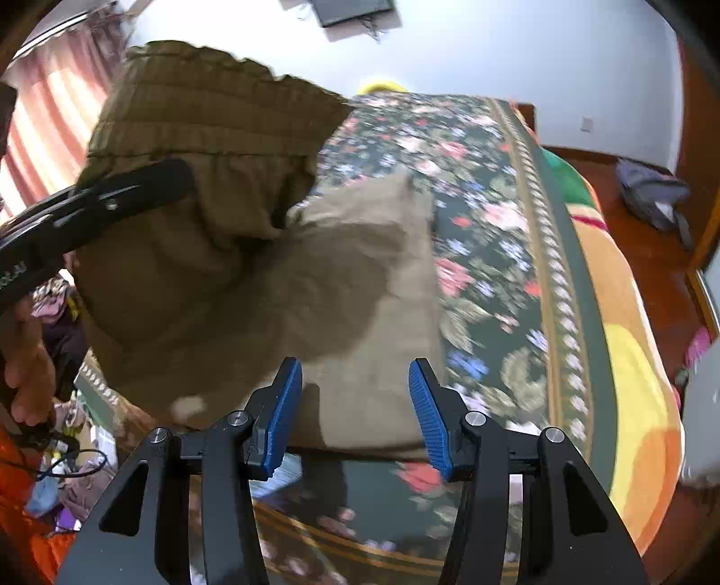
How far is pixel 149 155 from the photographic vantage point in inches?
3.19

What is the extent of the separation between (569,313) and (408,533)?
21.2cm

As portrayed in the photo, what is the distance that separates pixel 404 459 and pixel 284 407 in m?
0.070

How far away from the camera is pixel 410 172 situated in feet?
1.206

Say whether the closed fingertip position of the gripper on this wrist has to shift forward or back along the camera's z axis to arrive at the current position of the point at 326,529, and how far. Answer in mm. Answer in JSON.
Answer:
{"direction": "back", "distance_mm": 37}

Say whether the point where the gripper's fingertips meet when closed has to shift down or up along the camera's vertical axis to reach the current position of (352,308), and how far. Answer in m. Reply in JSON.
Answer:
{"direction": "up", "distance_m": 0.030}

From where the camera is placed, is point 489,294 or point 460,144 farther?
point 460,144

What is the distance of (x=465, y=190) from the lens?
0.334 metres

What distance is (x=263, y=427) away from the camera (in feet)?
0.240

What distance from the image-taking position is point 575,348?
0.164 m

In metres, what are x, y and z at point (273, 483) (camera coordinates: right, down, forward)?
(-0.039, 0.092, 0.113)

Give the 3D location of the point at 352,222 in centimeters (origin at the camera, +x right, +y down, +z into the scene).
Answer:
(0.0, -7.6, 26.9)

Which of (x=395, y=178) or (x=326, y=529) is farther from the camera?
(x=395, y=178)

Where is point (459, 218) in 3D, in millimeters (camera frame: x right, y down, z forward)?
(130, -98, 307)

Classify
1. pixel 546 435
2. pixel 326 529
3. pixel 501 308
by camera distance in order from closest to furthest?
1. pixel 546 435
2. pixel 326 529
3. pixel 501 308

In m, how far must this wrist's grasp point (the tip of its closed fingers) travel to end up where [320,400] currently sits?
0.028

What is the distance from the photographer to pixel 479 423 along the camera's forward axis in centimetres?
7.1

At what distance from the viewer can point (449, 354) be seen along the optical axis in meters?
0.173

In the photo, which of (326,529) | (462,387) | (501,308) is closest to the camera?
(326,529)

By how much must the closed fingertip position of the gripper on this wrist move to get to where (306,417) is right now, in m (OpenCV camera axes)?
(-0.025, 0.025, 0.005)

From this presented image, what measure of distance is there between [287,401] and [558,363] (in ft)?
0.625

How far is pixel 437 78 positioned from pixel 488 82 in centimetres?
29.0

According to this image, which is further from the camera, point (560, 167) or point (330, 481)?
point (560, 167)

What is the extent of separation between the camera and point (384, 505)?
0.332 feet

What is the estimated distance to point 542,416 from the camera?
13.8 centimetres

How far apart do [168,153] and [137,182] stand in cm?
2.3

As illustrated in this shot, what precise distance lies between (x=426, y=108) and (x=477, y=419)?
0.702 m
